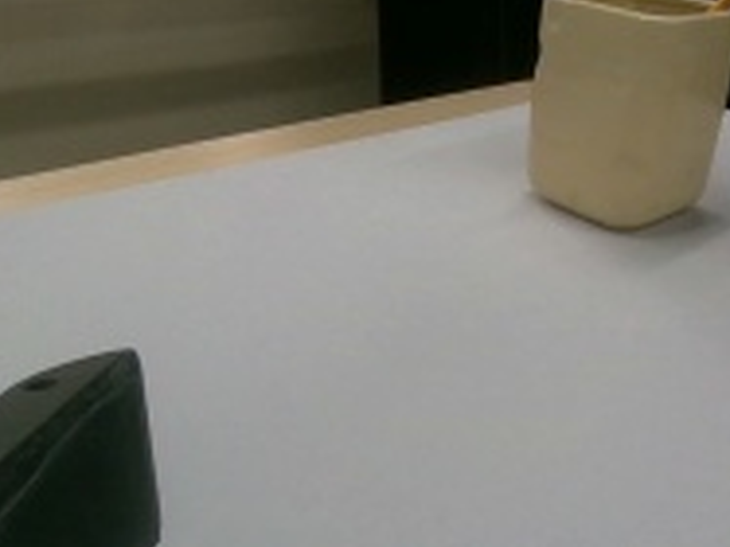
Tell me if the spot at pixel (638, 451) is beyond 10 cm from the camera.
yep
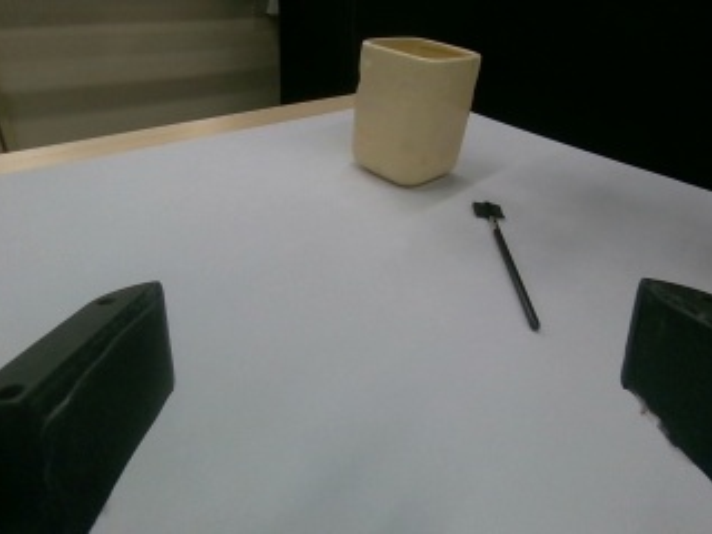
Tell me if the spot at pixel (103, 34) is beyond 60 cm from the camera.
yep
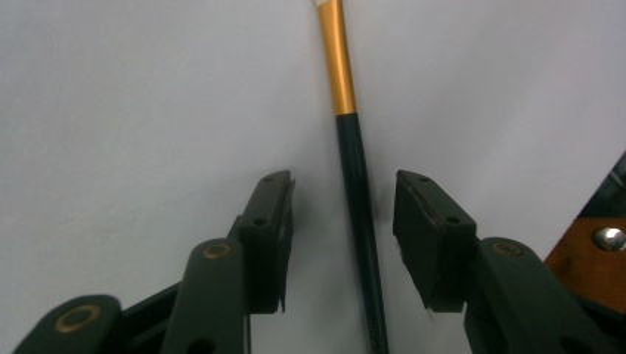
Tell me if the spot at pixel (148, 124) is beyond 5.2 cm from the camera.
yep
